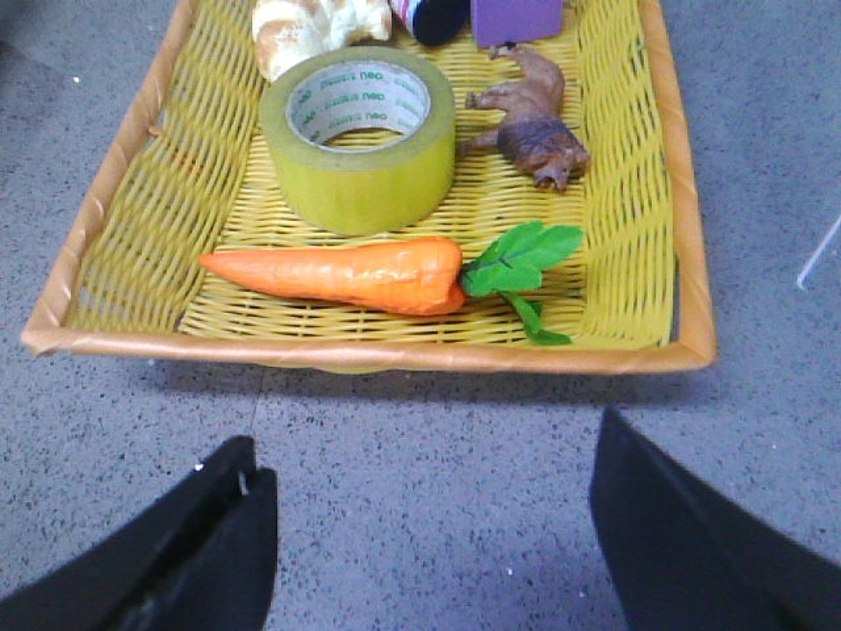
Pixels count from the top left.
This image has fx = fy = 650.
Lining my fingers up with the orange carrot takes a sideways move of 0.6 inches left.
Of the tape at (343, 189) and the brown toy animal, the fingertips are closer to the tape.
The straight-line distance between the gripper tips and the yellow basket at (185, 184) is 11.9 inches.
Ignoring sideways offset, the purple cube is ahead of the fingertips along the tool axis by 15.3 inches.
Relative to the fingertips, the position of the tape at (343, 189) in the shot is higher.
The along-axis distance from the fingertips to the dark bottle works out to 15.3 inches.
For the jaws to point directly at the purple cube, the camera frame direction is up.
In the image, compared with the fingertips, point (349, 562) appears lower.
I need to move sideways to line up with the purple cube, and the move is 2.8 inches right.
